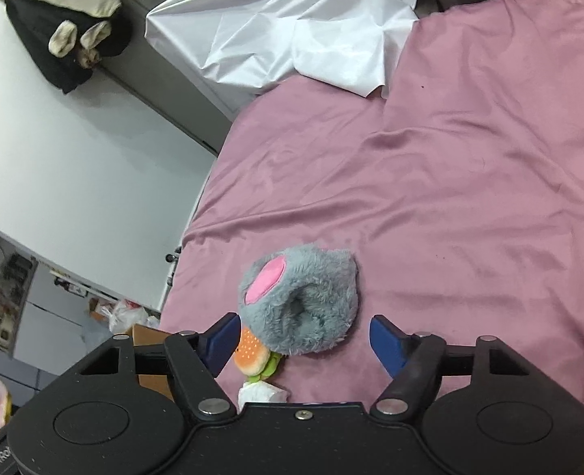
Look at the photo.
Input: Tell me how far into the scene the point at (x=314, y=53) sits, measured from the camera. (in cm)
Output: Approximately 44.8 cm
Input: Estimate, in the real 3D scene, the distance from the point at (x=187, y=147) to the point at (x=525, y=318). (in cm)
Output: Approximately 157.8 cm
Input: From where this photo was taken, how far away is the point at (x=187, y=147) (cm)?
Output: Approximately 146.2 cm
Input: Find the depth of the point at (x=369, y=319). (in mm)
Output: Approximately 206 mm
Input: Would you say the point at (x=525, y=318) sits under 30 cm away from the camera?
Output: Yep
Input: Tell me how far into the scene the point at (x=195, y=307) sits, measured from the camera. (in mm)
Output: Approximately 381 mm
